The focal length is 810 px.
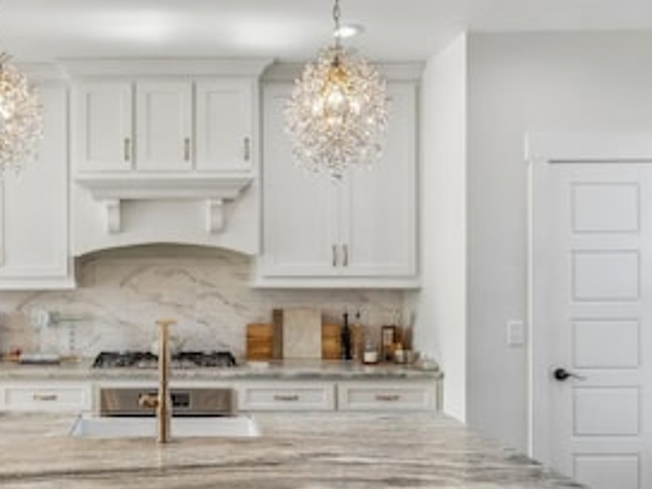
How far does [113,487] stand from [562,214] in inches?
121

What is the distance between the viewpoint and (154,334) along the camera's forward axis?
4.82 meters

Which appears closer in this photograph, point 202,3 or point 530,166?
point 202,3

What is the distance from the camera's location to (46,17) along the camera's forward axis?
3.66 metres

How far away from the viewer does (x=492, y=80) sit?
171 inches

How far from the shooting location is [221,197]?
14.8ft

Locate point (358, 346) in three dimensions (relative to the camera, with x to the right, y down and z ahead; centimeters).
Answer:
(17, 61, 491)

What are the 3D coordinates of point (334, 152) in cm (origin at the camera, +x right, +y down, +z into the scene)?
(1, -29, 265)

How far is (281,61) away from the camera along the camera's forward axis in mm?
4611

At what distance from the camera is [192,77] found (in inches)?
176

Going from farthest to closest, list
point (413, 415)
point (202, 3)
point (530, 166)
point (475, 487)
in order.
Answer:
point (530, 166) → point (202, 3) → point (413, 415) → point (475, 487)

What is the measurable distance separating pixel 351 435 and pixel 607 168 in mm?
2447

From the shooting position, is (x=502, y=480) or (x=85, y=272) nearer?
(x=502, y=480)

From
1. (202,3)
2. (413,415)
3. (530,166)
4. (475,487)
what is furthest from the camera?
(530,166)

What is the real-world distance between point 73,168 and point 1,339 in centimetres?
119

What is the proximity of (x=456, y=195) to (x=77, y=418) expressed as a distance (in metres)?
2.43

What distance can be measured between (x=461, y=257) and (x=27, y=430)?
249 cm

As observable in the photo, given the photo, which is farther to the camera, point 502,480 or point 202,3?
point 202,3

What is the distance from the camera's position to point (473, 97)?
432 cm

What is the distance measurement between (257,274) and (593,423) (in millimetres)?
1865

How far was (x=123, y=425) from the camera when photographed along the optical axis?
2.60 m

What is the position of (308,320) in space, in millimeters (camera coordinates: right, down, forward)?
(-122, 452, 4854)

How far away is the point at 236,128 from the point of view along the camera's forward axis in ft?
14.8
